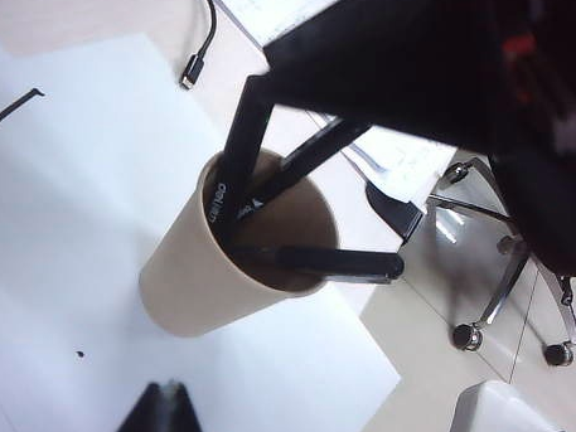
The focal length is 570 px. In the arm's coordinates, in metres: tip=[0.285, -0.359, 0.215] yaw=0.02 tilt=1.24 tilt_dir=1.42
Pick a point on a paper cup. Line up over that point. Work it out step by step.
Paper cup: pixel (227, 273)
Spot straight below the gripper: below the picture
Offset right in the picture ≈ 0.060 m
Offset up in the picture ≈ 0.089 m
Picture right, in the arm's axes = (cos(yaw), sin(yaw)) = (cos(0.02), sin(0.02)) = (1.000, 0.020)
Picture up, in the arm's axes = (-sin(yaw), cos(yaw)) = (-0.020, 1.000)
Move = offset right × picture right + offset up × picture up = 0.060 × (1.000, 0.020) + 0.089 × (-0.020, 1.000) = (0.058, 0.090) m
Goal = tip + move = (0.285, -0.359) + (0.058, 0.090) = (0.343, -0.269) m
Length of the move = √(0.058² + 0.090²) = 0.107 m
Lined up to begin with (within 0.02 m)? 0.107 ≥ 0.02, so no
